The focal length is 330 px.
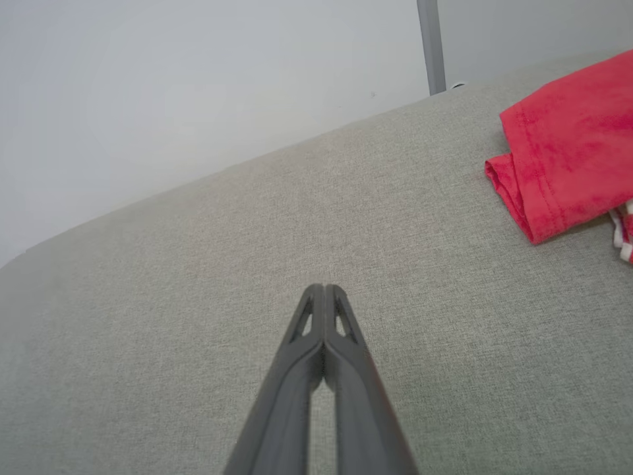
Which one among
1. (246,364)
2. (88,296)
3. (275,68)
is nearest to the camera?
(246,364)

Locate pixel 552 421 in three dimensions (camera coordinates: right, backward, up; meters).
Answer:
(0.110, -0.148, -0.086)

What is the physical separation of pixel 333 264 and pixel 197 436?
148mm

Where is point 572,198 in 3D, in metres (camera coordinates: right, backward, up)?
(0.156, -0.194, 0.024)

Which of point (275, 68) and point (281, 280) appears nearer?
point (281, 280)

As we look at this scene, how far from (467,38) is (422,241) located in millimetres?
585

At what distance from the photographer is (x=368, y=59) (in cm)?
57.3

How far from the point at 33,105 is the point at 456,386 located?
0.851 meters

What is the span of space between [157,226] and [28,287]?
0.238 m

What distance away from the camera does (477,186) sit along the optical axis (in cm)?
25.9

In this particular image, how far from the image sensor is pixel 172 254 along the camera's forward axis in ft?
1.130

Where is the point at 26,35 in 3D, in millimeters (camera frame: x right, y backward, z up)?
(-503, -538, 350)

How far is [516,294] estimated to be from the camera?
191mm

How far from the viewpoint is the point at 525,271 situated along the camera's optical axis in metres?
0.199

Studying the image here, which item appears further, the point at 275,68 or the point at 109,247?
the point at 275,68

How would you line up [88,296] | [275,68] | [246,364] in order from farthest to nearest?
[275,68], [88,296], [246,364]

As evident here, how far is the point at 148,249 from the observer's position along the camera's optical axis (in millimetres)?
376

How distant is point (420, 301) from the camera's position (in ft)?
0.690

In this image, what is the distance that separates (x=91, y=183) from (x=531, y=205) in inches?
33.99

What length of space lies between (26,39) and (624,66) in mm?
832

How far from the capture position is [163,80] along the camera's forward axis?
599mm

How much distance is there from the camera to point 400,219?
263 mm

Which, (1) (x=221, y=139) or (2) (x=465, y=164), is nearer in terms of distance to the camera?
(2) (x=465, y=164)
